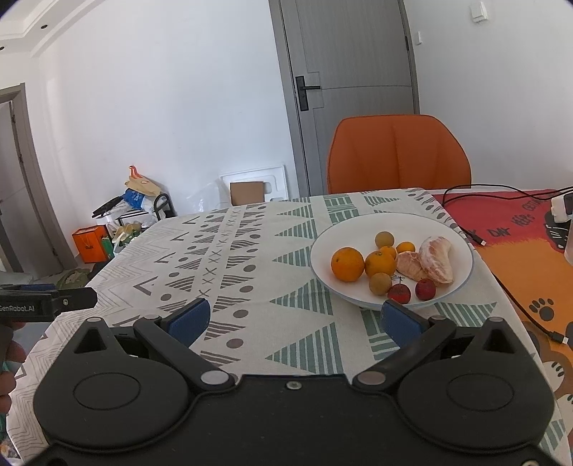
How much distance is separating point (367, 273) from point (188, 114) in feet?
5.883

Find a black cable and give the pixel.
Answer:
(472, 236)

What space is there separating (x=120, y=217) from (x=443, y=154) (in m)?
2.167

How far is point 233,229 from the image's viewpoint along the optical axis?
0.517 meters

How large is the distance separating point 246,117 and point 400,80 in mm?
1054

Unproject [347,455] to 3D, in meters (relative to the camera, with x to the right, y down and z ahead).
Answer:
(0.009, 0.037, 0.034)

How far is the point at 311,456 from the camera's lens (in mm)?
34

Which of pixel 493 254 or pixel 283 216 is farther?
pixel 283 216

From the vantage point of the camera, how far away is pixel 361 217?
0.400 meters

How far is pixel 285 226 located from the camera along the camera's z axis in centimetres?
49.3

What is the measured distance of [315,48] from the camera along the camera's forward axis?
4.528 feet

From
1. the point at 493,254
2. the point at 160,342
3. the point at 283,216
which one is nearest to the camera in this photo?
the point at 160,342

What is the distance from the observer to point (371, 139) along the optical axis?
780mm

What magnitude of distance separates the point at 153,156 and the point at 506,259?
2121 mm

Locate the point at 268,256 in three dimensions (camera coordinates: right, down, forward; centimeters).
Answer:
(-4.0, 3.0, 40.6)

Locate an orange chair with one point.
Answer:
[398, 153]

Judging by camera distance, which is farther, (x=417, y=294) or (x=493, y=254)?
(x=493, y=254)

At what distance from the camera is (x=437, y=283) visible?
0.889 ft

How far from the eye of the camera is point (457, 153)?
70.1cm
